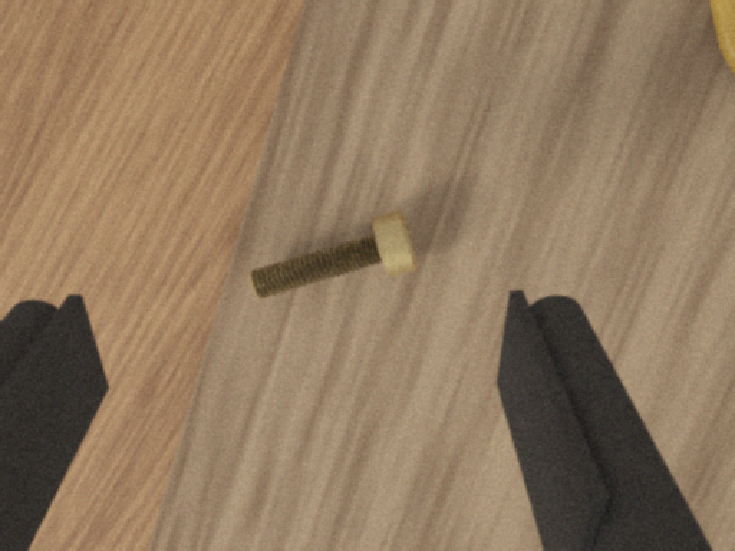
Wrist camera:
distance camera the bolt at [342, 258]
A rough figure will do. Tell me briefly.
Its depth is about 150 millimetres.

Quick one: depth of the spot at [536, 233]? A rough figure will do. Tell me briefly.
Somewhere near 155 millimetres.

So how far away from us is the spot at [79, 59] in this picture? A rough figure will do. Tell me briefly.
That's 160 millimetres.

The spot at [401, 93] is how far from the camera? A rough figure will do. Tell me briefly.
153 millimetres, roughly.

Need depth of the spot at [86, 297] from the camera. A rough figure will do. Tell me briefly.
About 170 millimetres.

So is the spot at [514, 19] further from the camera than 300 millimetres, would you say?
no

